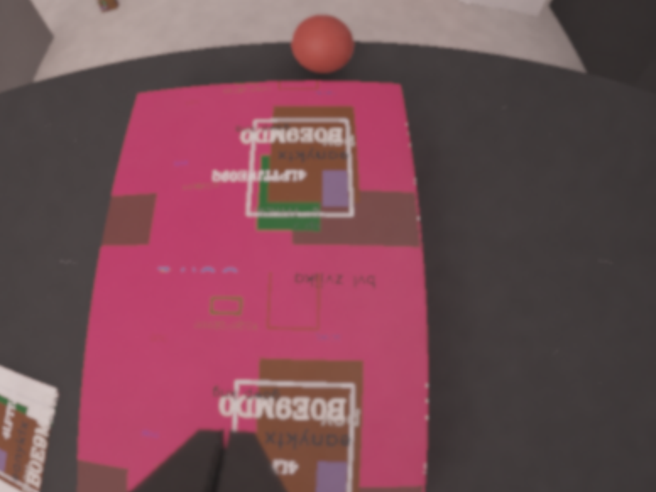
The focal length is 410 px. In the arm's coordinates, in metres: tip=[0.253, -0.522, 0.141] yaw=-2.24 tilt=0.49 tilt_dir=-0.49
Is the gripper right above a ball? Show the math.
Ball: at (322, 43)
Spot straight below the gripper: (264, 426)
Offset right in the image ~ 0.029 m
Offset up in the image ~ 0.209 m
Image right, in the arm's axes = (cos(yaw), sin(yaw)) = (cos(-2.24), sin(-2.24)) = (-0.620, -0.784)
Image up, in the arm's axes = (-sin(yaw), cos(yaw)) = (0.784, -0.620)
Move = offset right * image right + offset up * image up = 0.029 * (-0.620, -0.784) + 0.209 * (0.784, -0.620) = (0.146, -0.152) m
Goal = tip + move = (0.253, -0.522) + (0.146, -0.152) = (0.399, -0.674) m
Length of the move = sqrt(0.146**2 + (-0.152)**2) = 0.211 m
Lined up (within 0.02 m)? 0.211 >= 0.02, so no
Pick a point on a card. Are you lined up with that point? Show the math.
Card: at (14, 443)
Spot straight below the gripper: (264, 426)
Offset right in the image ~ -0.150 m
Offset up in the image ~ -0.026 m
Image right, in the arm's axes = (cos(yaw), sin(yaw)) = (cos(-2.24), sin(-2.24)) = (-0.620, -0.784)
Image up, in the arm's axes = (-sin(yaw), cos(yaw)) = (0.784, -0.620)
Move = offset right * image right + offset up * image up = -0.150 * (-0.620, -0.784) + (-0.026) * (0.784, -0.620) = (0.073, 0.134) m
Goal = tip + move = (0.253, -0.522) + (0.073, 0.134) = (0.326, -0.388) m
Length of the move = sqrt(0.073**2 + 0.134**2) = 0.153 m
Lined up (within 0.02 m)? 0.153 >= 0.02, so no
